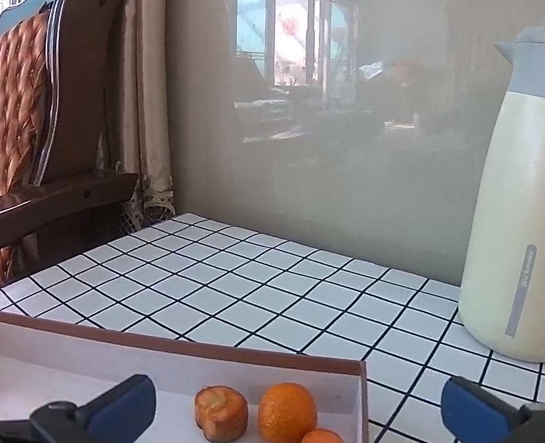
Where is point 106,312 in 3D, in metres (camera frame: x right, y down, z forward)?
(-0.163, 0.084, 0.405)

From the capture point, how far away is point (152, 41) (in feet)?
2.08

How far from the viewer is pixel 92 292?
441 millimetres

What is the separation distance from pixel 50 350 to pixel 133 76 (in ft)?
1.60

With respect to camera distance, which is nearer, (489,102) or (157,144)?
(489,102)

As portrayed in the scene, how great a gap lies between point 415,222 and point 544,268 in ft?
0.71

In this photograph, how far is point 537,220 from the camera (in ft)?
0.95

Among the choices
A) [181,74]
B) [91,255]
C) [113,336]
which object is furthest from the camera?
[181,74]

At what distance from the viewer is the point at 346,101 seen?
521 mm

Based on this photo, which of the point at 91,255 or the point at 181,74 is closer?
the point at 91,255

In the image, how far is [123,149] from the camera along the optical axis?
2.266 ft

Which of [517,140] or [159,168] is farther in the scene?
[159,168]

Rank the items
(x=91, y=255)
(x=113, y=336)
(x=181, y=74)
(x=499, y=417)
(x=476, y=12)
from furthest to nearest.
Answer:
(x=181, y=74)
(x=91, y=255)
(x=476, y=12)
(x=113, y=336)
(x=499, y=417)

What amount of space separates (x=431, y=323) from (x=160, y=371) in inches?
9.70

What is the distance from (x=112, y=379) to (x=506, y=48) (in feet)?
1.35

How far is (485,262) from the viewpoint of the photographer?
13.25 inches

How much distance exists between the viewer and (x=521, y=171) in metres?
0.30

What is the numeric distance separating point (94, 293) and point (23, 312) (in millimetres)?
81

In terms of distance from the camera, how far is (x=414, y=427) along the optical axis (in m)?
0.26

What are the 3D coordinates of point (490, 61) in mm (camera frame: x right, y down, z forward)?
(224, -175, 406)

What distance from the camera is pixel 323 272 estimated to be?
0.49 metres

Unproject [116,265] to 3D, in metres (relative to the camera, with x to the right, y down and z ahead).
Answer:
(-0.185, 0.048, 0.503)

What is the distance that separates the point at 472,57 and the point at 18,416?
527 mm
